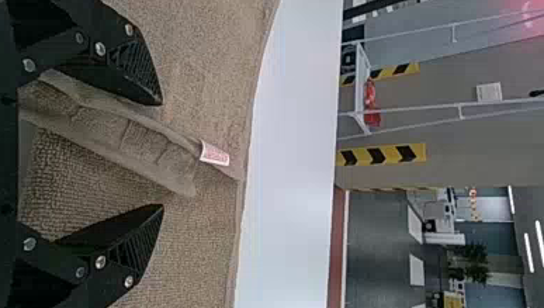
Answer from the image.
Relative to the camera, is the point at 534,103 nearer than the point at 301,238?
no
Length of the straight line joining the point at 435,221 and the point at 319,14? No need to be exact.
8.8 m
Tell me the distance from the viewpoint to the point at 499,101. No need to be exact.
1.5 m
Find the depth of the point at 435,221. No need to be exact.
7.9 m
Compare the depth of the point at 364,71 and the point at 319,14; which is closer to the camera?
the point at 319,14
